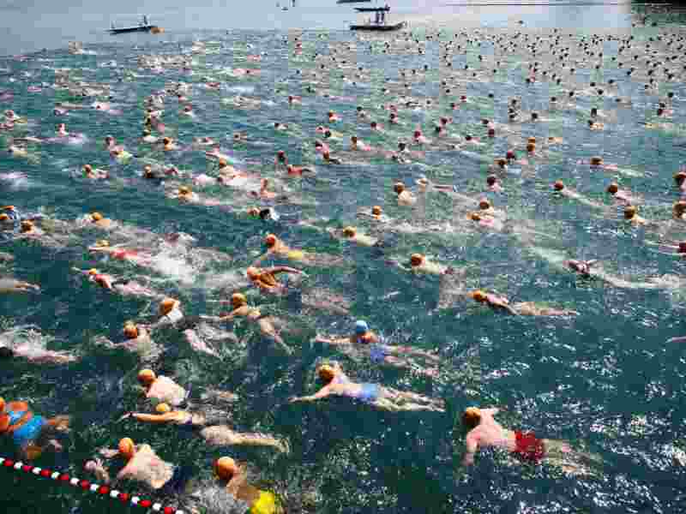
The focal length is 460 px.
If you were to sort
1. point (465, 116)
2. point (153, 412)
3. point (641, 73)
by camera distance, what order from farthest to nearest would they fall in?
1. point (641, 73)
2. point (465, 116)
3. point (153, 412)

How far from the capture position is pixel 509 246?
1531 cm

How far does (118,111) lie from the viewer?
103ft

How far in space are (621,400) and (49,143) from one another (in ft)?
93.4

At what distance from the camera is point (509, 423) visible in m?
9.17

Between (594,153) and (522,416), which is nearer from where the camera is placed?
(522,416)

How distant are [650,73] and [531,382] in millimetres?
42404

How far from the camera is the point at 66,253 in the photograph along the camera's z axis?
15179mm

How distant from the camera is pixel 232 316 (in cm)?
1212

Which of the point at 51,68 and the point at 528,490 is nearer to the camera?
the point at 528,490

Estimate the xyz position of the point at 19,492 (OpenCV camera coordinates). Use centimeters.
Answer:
(-560, 407, 796)

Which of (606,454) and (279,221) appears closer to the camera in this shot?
(606,454)

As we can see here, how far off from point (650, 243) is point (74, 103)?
3592 centimetres

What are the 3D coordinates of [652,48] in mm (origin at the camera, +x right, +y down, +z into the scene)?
(35432, -23927, 52725)

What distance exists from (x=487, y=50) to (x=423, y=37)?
567 inches

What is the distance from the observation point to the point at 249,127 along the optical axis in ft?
94.8

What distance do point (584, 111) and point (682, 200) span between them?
1482 centimetres

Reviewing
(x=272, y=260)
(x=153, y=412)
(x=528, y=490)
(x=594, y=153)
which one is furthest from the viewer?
(x=594, y=153)

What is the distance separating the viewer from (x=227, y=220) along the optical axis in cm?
1739

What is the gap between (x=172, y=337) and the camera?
11.5 meters

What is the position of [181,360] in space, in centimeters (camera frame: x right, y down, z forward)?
(-382, 244, 1087)

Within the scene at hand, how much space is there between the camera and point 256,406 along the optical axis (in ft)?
31.7

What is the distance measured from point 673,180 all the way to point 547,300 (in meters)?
12.3
